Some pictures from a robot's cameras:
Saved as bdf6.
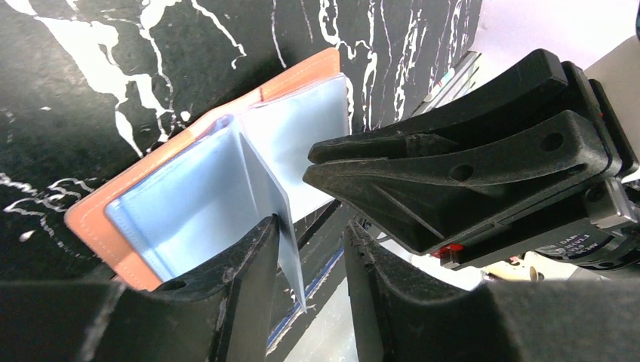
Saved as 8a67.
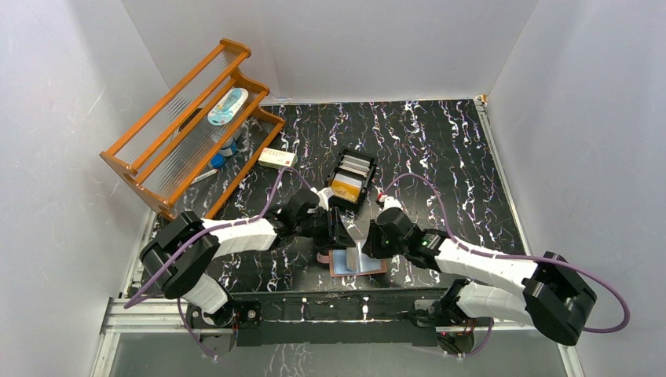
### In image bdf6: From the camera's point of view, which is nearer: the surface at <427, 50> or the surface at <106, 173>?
surface at <106, 173>

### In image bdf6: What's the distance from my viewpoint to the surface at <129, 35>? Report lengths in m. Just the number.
0.116

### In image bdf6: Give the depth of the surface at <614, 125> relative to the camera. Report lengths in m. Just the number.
0.123

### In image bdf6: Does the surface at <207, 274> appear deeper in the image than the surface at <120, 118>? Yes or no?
No.

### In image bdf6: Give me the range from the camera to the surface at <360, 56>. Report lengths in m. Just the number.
0.251

